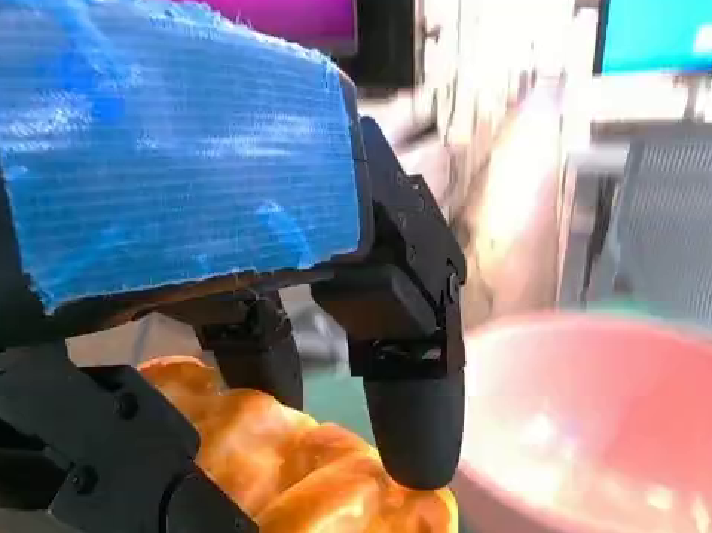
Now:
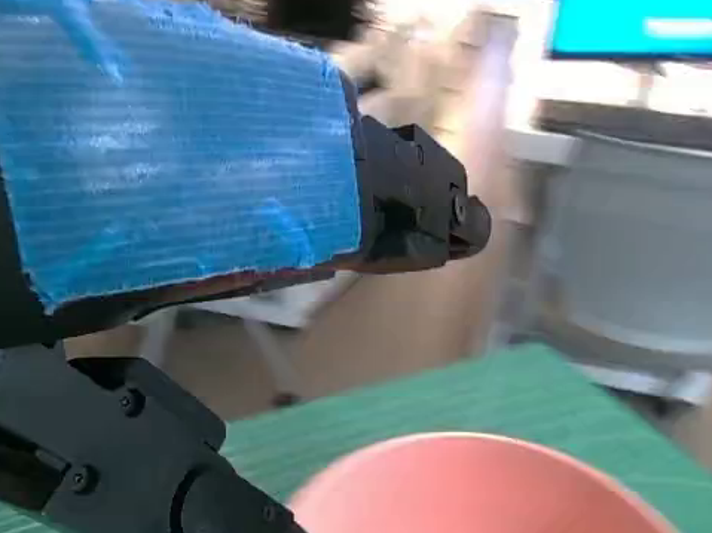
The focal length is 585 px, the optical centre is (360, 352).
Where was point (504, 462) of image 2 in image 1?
[610, 346]
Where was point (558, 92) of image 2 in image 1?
[611, 112]
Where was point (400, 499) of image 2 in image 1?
[522, 381]
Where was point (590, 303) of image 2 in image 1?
[662, 300]
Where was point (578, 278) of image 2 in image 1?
[648, 277]
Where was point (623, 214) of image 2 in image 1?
[687, 210]
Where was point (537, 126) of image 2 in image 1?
[594, 139]
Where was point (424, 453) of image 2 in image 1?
[540, 341]
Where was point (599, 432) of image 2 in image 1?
hidden
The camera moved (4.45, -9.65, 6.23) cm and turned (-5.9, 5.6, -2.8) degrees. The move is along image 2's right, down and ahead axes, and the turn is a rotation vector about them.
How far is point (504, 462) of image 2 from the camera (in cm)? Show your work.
Same point in image 1: (610, 346)
Lens distortion: small
With the camera's turn undone = (610, 346) rotated by (5.9, -5.6, 2.8) degrees = (547, 297)
Parallax in y = 297 - 462 = -165 px
Pixels from centre = 297 - 352 = -55 px
Depth = (focal length * move down - pixels from centre * move ahead) / parallax = (585 * (-9.65) - (-55) * 6.23) / (-165) = (-5645.25 - (-342.65)) / (-165) = -5302.6 / (-165) = 32.1 cm
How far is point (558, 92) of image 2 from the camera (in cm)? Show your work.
Same point in image 1: (611, 112)
Lens distortion: small
With the camera's turn undone = (611, 112) rotated by (5.9, -5.6, 2.8) degrees = (569, 61)
Parallax in y = 61 - 92 = -31 px
Pixels from centre = 61 - 352 = -291 px
Depth = (focal length * move down - pixels from centre * move ahead) / parallax = (585 * (-9.65) - (-291) * 6.23) / (-31) = (-5645.25 - (-1812.93)) / (-31) = -3832.32 / (-31) = 123.6 cm
